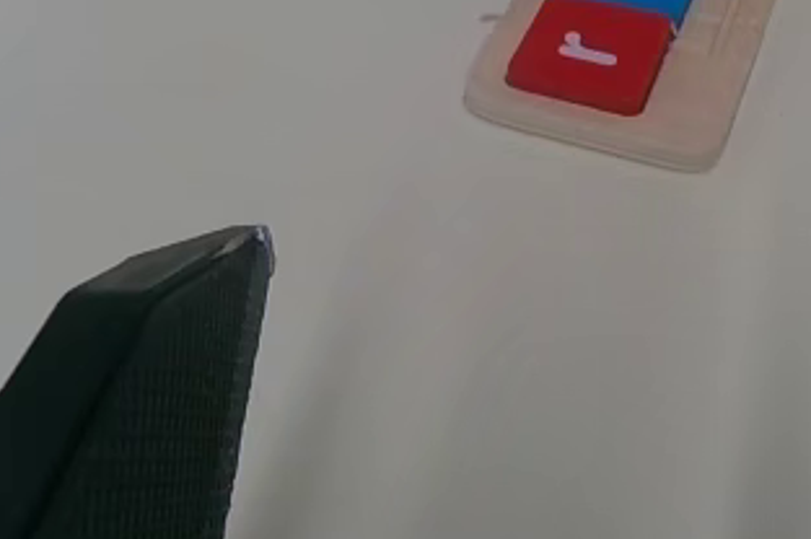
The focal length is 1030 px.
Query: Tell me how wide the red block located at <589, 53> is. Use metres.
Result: Approx. 0.031m.
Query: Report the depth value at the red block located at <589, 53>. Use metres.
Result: Approx. 0.219m.
